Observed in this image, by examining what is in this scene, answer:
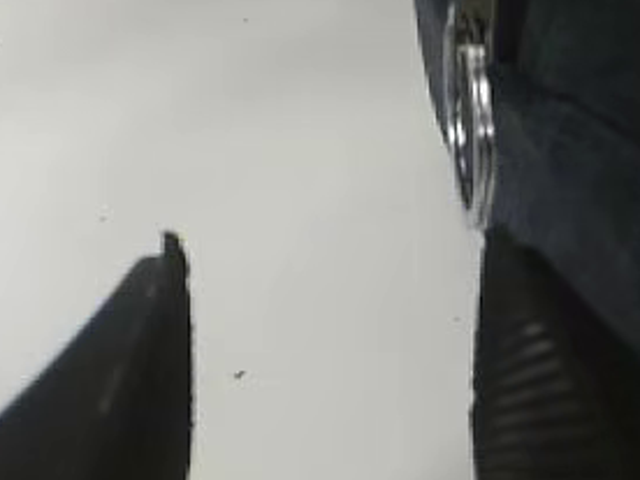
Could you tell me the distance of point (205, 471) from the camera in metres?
0.24

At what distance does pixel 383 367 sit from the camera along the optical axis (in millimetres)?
244

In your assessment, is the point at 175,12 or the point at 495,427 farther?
the point at 175,12

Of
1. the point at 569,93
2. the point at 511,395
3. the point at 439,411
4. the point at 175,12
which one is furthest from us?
the point at 175,12

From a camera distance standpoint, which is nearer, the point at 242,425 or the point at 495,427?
the point at 495,427

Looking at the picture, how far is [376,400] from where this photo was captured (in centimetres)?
24.0

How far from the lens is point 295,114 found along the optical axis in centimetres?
28.5

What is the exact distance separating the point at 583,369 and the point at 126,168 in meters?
0.20

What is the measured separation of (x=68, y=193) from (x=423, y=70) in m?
0.09

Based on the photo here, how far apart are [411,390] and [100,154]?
10.1 cm

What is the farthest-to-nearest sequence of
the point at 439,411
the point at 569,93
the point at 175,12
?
the point at 175,12
the point at 439,411
the point at 569,93

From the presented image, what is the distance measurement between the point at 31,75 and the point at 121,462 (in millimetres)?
230

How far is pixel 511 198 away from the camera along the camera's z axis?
0.19 metres

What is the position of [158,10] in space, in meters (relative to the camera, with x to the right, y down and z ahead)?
(-0.045, -0.064, 0.312)

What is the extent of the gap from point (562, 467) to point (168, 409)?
0.122 ft

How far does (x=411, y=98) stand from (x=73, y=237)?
0.09m

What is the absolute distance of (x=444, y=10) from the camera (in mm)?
166

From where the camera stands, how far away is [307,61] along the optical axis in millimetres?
294

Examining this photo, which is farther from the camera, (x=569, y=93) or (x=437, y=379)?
(x=437, y=379)

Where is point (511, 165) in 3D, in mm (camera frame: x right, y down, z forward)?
(30, -12, 181)

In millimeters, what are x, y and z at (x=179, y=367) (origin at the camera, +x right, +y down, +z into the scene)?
(-14, 12, 113)

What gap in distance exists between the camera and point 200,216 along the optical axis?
0.27 meters

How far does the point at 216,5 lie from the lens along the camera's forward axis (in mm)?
310
